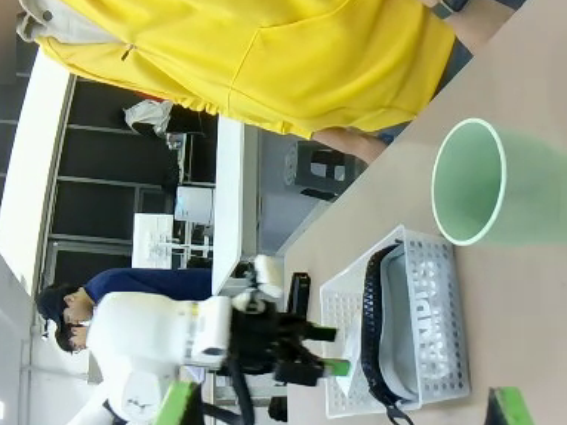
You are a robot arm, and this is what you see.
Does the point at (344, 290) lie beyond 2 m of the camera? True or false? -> False.
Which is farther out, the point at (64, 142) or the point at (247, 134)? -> The point at (64, 142) is more distant.
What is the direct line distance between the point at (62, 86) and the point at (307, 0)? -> Somewhere around 5.42 m.
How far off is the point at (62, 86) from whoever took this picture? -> It's roughly 5.40 m from the lens.
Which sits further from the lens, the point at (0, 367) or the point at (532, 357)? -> The point at (0, 367) is the more distant one.
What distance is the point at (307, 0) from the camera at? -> It's 0.67 m away.
